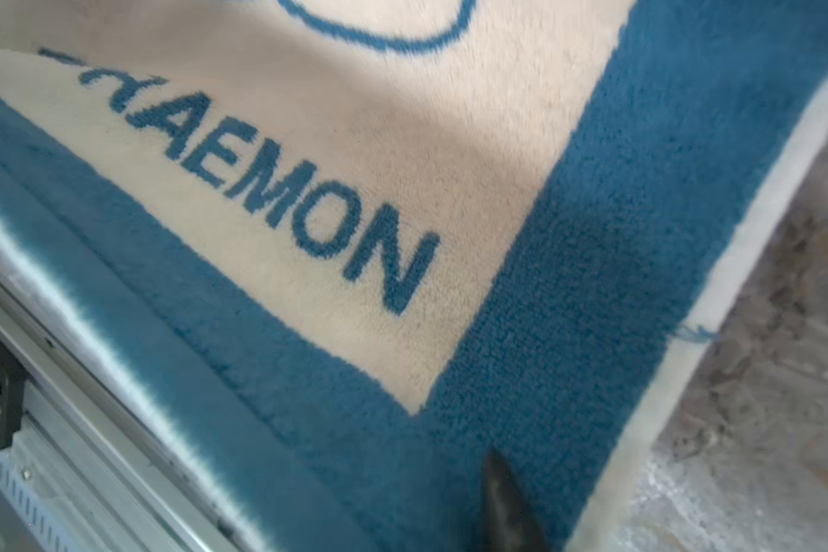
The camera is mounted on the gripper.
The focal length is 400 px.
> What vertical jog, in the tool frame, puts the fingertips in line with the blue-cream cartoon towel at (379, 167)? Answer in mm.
up 51 mm
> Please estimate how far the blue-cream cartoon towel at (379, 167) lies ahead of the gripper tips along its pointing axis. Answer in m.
0.067 m
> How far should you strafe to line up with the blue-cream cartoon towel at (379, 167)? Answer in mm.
left 18 mm
